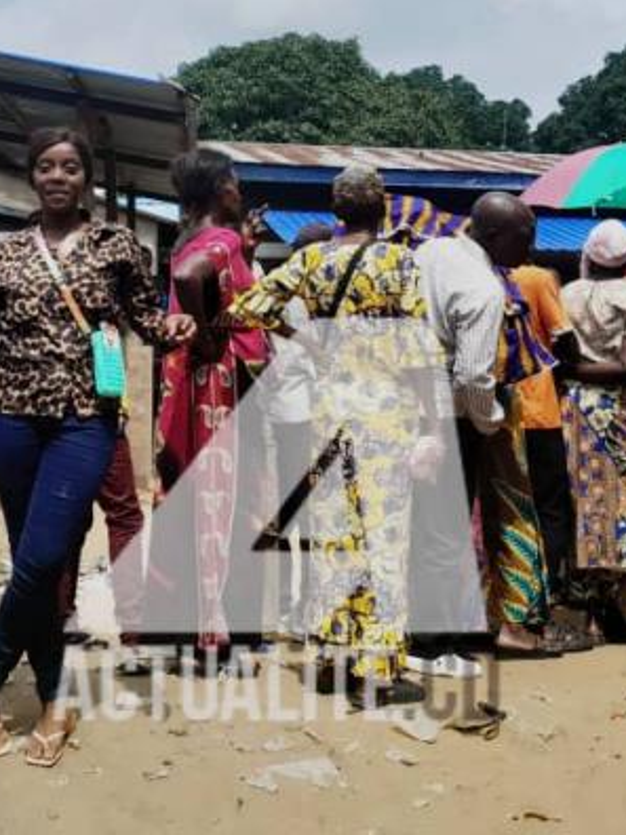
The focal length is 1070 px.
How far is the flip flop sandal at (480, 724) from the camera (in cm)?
337.7
